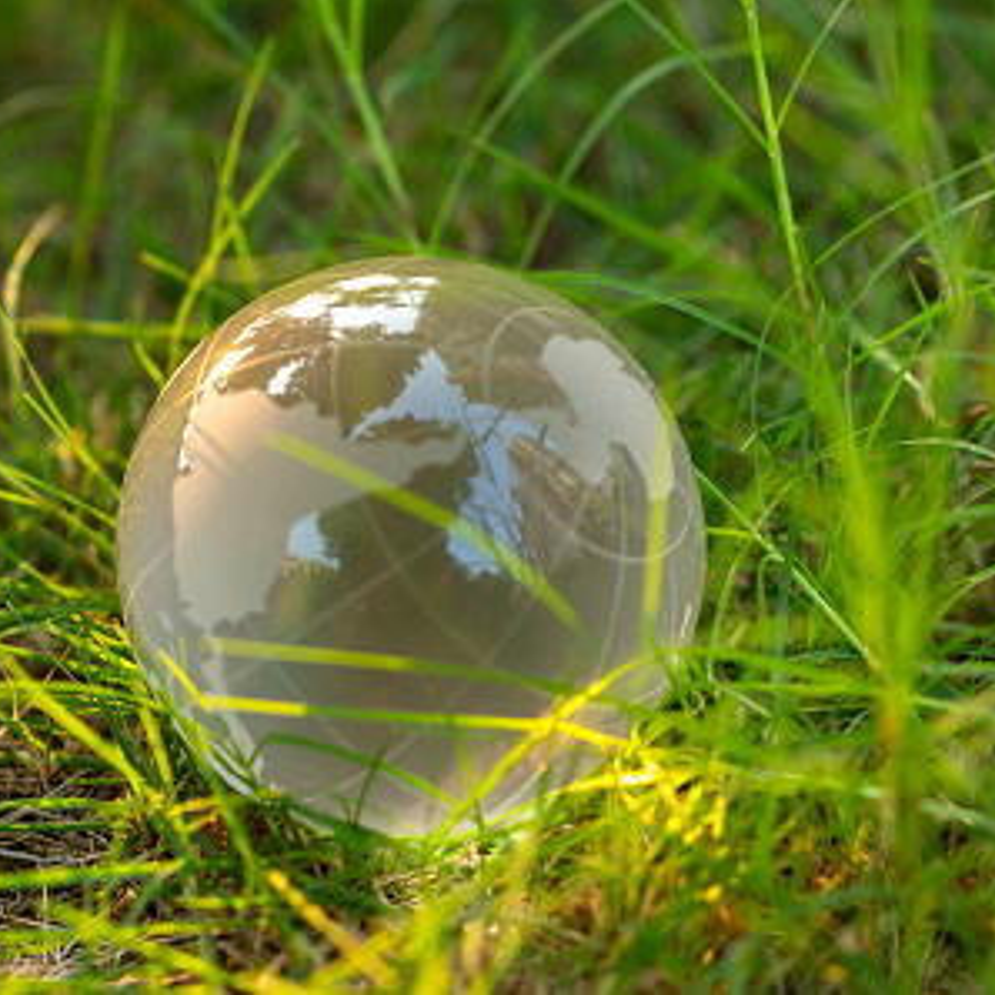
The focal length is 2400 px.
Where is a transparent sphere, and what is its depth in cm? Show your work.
Position in the image: (412, 539)
Endpoints: (125, 585), (699, 499)
Span in pixels = √((699 - 125)² + (585 - 499)²) = 580 px
True span ≈ 8.0 cm
Depth = focal length × true span / span in pixels = 2400 × 8.0 / 580 = 33.1 cm
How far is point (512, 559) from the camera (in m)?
0.324
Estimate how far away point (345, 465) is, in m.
0.325
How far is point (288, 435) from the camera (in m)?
0.330
